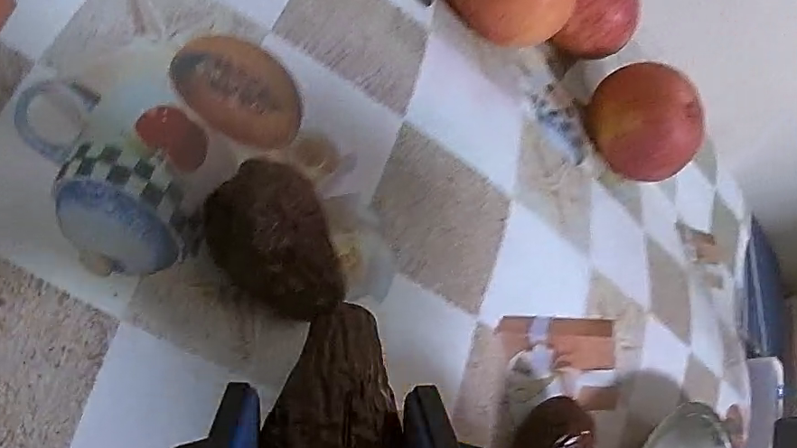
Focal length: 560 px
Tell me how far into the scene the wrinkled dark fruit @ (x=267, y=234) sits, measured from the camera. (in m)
0.160 m
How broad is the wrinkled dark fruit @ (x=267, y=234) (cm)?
3.6 cm
